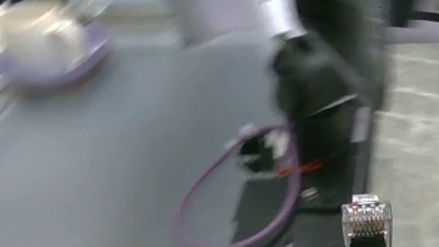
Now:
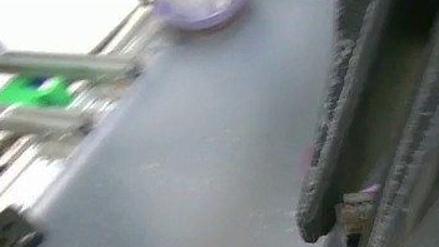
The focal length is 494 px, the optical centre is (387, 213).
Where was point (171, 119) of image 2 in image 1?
[24, 184]
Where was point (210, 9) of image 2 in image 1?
[62, 66]
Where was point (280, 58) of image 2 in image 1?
[147, 112]
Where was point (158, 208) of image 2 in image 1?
out of view
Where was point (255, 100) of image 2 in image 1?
[122, 157]
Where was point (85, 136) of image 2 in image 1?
out of view
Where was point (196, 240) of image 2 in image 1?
out of view
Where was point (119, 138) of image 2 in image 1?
out of view
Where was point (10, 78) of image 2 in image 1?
out of view
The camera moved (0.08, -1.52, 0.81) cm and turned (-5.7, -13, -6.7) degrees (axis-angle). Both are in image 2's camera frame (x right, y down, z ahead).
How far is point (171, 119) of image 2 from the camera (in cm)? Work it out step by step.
In image 1: (24, 184)
Lens distortion: too large to triangulate
Depth by eye ≈ 63.8 cm
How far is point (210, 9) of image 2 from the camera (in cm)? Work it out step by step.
In image 1: (62, 66)
Lens distortion: small
Without the rotation = (62, 66) rotated by (5.7, 13, 6.7) degrees = (215, 1)
Shift in y = 1 − 9 = -8 px, too small to triangulate
Depth by eye ≈ 73.5 cm
